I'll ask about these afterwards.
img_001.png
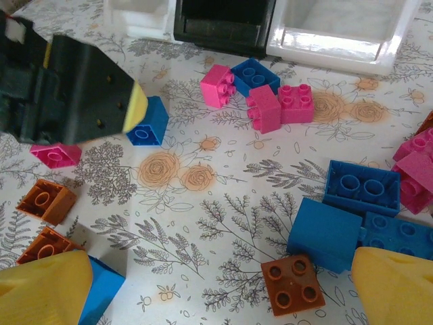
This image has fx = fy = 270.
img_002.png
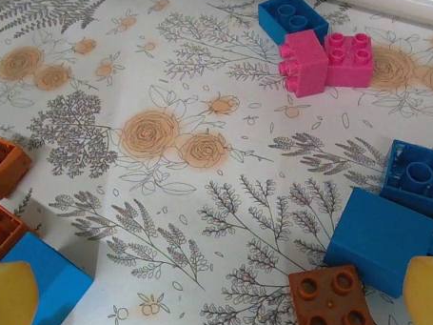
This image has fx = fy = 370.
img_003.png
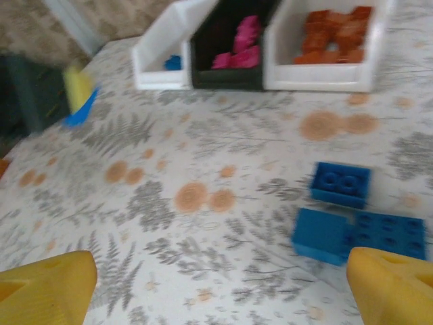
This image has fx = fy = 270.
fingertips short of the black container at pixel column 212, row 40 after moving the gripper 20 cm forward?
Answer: Yes
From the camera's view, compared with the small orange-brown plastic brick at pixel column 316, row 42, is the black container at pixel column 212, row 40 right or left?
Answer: Left
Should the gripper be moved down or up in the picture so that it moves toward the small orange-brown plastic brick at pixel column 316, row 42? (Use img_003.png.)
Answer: Up
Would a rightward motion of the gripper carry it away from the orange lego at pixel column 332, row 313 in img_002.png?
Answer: No
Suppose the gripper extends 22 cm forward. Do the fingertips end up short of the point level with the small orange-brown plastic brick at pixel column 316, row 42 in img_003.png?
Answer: Yes
